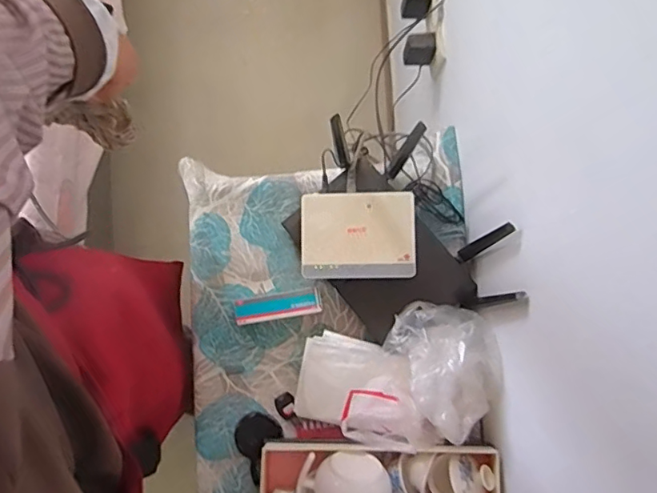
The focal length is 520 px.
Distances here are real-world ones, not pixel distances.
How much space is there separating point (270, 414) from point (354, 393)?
11.7 centimetres

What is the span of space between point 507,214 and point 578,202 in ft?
0.595

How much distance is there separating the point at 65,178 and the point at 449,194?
0.662m

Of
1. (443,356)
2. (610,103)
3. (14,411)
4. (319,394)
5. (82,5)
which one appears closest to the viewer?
(14,411)

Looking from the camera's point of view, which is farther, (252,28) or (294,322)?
(252,28)

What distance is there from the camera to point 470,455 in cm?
61.8

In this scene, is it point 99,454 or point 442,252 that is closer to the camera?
point 99,454

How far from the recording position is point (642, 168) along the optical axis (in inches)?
50.36

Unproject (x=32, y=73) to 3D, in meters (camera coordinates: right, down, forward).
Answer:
(-0.167, -0.098, 0.295)

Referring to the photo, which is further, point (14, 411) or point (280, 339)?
point (280, 339)

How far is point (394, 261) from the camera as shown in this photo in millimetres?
645

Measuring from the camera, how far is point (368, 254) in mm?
650

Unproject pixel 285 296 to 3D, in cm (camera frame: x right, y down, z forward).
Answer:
(-5.6, 6.5, 67.9)

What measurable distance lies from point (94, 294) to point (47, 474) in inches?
10.23

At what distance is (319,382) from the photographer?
0.649 metres

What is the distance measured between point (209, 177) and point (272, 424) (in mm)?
350

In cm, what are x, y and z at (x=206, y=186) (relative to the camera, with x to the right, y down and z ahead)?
(-17.0, -8.3, 72.8)

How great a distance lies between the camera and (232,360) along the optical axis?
69.0 cm

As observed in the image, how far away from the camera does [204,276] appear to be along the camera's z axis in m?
0.701

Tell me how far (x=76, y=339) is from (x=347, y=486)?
13.51 inches

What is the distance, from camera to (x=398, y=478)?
0.611 metres

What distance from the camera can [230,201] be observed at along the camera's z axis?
2.365 feet

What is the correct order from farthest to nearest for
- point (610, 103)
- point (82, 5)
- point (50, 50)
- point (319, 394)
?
point (610, 103)
point (319, 394)
point (82, 5)
point (50, 50)
